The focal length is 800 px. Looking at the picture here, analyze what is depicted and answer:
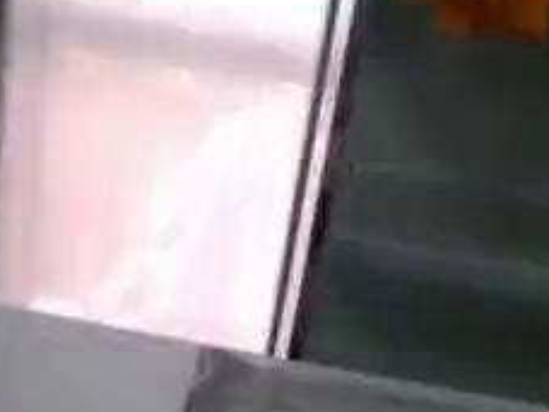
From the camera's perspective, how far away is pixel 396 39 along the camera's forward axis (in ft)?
4.376

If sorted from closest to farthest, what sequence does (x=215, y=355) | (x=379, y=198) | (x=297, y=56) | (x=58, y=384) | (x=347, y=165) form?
(x=58, y=384)
(x=215, y=355)
(x=379, y=198)
(x=347, y=165)
(x=297, y=56)

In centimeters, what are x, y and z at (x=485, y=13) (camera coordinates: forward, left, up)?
(95.6, -24.1, 22.1)

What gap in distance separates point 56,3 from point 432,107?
0.756 metres

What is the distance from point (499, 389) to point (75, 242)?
89.4 cm

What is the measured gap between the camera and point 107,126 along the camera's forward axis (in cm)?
160.3

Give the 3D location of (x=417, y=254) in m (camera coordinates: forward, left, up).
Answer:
(1.024, -0.179, -0.063)

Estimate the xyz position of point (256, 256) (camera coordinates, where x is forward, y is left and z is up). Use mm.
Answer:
(1628, 40, -105)

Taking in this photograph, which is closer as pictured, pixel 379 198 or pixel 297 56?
pixel 379 198

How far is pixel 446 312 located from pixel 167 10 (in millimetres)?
767

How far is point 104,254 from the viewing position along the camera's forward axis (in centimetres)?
166.3

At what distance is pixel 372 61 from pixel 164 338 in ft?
3.035

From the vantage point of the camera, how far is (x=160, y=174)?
161.4cm

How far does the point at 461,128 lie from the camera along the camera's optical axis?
53.69 inches

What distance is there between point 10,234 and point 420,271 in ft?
3.272

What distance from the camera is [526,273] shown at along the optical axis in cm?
102.8

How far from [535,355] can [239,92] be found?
2.393ft

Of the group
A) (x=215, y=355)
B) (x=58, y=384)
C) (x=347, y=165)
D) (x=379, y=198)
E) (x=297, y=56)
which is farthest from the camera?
(x=297, y=56)

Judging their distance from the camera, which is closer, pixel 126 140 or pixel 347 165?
pixel 347 165

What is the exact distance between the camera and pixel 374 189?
1.285 metres

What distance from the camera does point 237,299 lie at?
1655 mm

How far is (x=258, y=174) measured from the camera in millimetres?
1592

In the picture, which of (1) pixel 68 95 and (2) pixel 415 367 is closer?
(2) pixel 415 367
